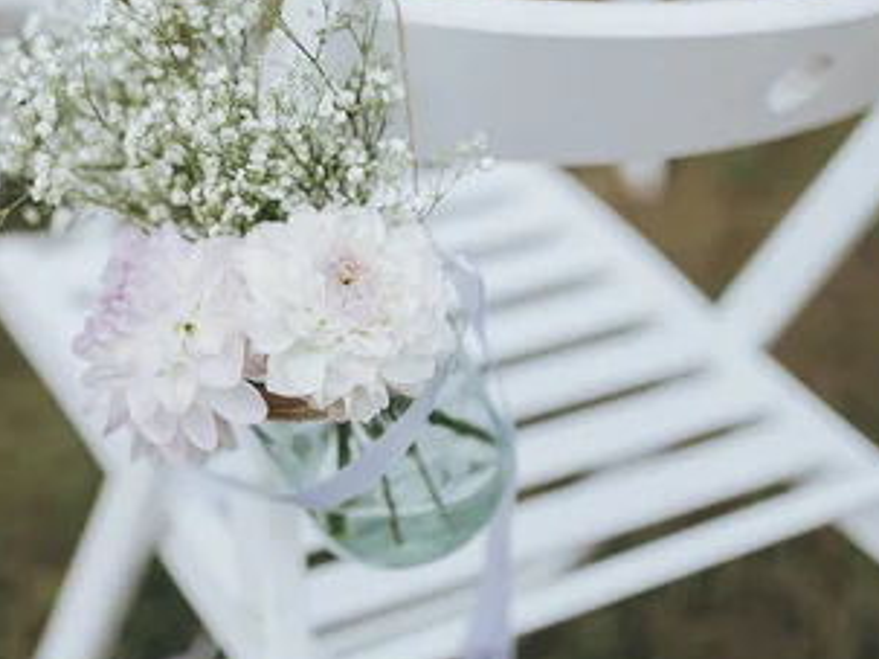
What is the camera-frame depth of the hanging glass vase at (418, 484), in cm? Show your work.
Opposite edges: (306, 512), (509, 427)
Actual size across the view ≈ 13.2 cm
Size in pixels = sqrt((509 - 306)^2 + (512 - 427)^2) = 220 px
Focal length ≈ 1970 px
Depth = focal length * actual size / size in pixels = 1970 * 13.2 / 220 = 118.2 cm
